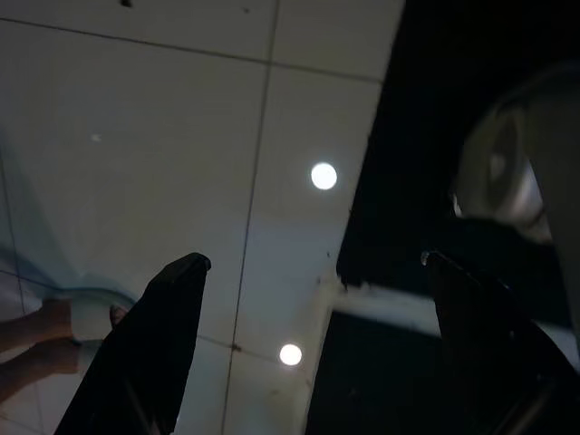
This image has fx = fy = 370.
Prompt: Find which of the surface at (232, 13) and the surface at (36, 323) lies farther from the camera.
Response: Of the pair the surface at (232, 13) and the surface at (36, 323), the one farther out is the surface at (36, 323).

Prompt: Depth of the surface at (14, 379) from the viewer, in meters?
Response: Relative to the camera, the surface at (14, 379) sits at a depth of 0.902 metres.

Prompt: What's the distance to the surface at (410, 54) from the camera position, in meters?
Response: The photo places the surface at (410, 54) at a depth of 0.531 metres.

